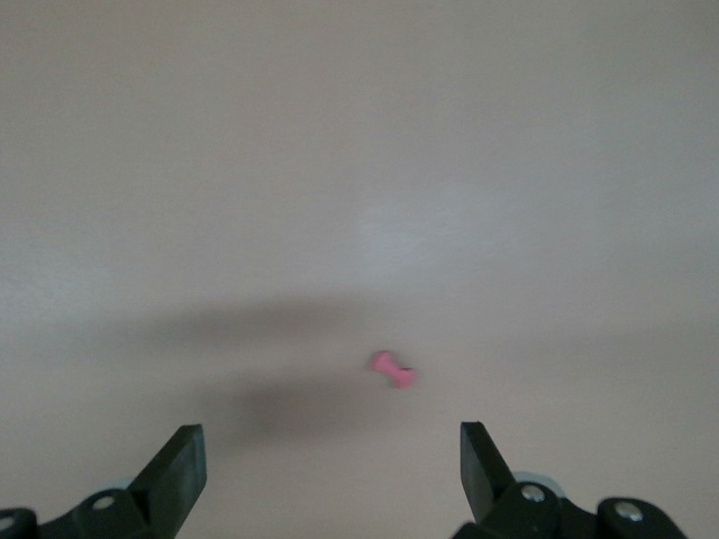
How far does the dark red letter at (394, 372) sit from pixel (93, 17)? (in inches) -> 14.3 in
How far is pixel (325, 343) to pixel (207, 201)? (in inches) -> 5.6 in
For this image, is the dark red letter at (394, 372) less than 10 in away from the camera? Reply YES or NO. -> NO
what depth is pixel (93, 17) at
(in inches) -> 13.2 in
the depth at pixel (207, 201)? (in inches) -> 13.3 in
